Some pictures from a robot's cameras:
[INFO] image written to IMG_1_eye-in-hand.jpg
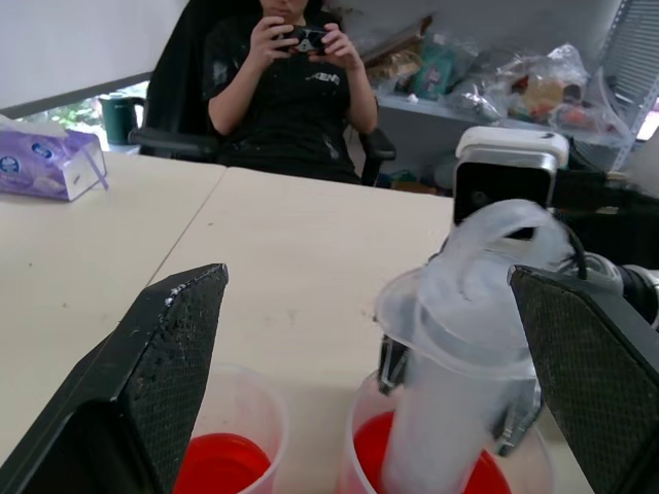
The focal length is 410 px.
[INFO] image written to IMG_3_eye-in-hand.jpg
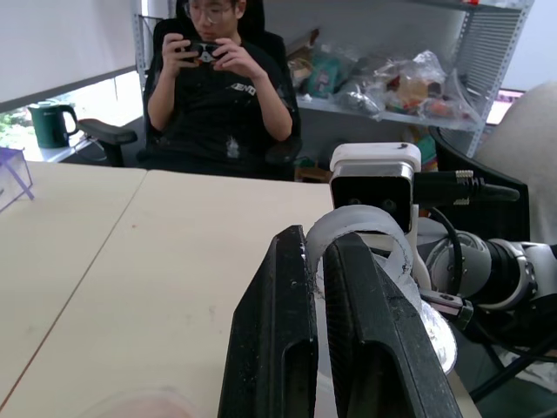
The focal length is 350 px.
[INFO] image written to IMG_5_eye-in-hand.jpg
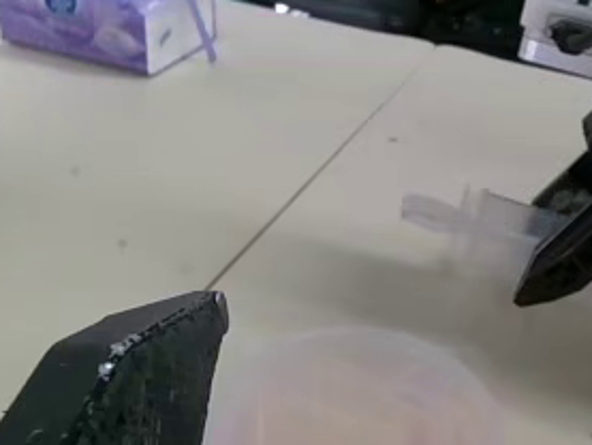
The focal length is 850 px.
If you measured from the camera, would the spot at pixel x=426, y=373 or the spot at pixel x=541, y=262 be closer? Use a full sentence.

In this photo, of the spot at pixel x=426, y=373 and the spot at pixel x=541, y=262, the one closer to the camera is the spot at pixel x=426, y=373.

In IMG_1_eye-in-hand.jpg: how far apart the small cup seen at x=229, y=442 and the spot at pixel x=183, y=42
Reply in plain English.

Straight-line distance, the small cup seen at x=229, y=442 to the spot at pixel x=183, y=42: 105.0 cm.

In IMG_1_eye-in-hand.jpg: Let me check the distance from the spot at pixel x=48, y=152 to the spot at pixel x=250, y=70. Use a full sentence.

The distance of the spot at pixel x=48, y=152 from the spot at pixel x=250, y=70 is about 55.0 cm.

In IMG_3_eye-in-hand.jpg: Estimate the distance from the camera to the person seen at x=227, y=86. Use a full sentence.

Relative to the camera, the person seen at x=227, y=86 sits at a depth of 96.4 cm.

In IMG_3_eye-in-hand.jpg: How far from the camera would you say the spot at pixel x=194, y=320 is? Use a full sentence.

Relative to the camera, the spot at pixel x=194, y=320 sits at a depth of 34.6 cm.

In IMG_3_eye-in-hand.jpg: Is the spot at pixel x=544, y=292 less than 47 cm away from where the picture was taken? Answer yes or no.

yes

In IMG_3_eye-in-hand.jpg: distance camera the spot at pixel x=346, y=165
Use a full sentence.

The camera is separated from the spot at pixel x=346, y=165 by 17.9 cm.

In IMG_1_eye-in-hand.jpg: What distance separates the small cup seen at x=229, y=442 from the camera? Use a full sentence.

The small cup seen at x=229, y=442 lies at roughly 23.4 cm from the camera.

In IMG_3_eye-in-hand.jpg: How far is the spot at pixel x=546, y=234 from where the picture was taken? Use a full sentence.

The z-distance from the camera to the spot at pixel x=546, y=234 is 75.1 cm.

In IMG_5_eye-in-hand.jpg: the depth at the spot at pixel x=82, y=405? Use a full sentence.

The camera is separated from the spot at pixel x=82, y=405 by 7.1 cm.

